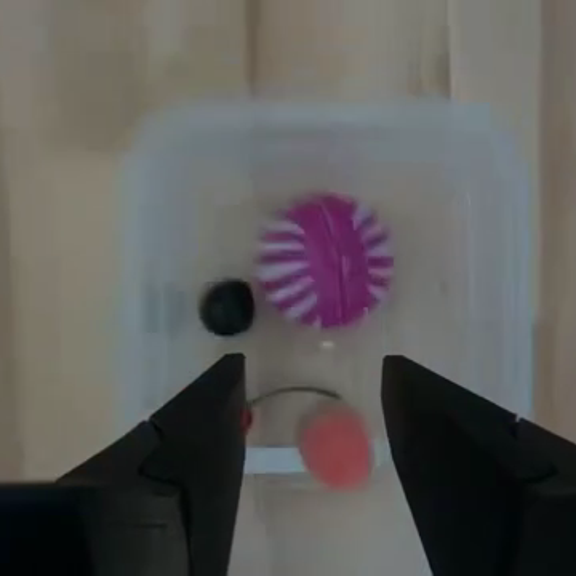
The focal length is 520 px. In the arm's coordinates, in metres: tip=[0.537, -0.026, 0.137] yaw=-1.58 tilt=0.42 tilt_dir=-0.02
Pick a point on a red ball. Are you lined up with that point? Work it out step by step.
Red ball: at (335, 445)
Going straight down, the gripper lands at: (290, 354)
Gap right in the image: about 0.018 m
Gap up in the image: about -0.039 m
Image right, in the arm's axes = (cos(yaw), sin(yaw)) = (cos(-1.58), sin(-1.58)) = (-0.009, -1.000)
Image up, in the arm's axes = (-sin(yaw), cos(yaw)) = (1.000, -0.009)
Move = gap right * image right + gap up * image up = 0.018 * (-0.009, -1.000) + (-0.039) * (1.000, -0.009) = (-0.039, -0.018) m
Target = tip + move = (0.537, -0.026) + (-0.039, -0.018) = (0.498, -0.044) m
Distance to move = sqrt((-0.039)^2 + (-0.018)^2) = 0.043 m
Lined up (within 0.02 m)? 0.043 >= 0.02, so no
